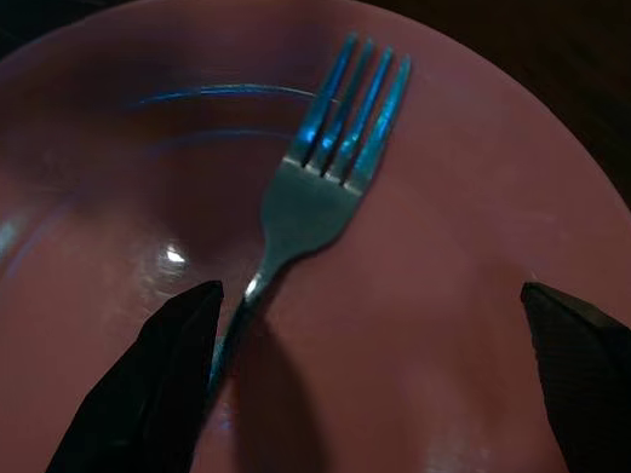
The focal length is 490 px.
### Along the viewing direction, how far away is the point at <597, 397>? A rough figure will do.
3 inches.

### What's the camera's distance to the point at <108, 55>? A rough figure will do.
5 inches.

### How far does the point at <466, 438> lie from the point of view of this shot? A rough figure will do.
4 inches.

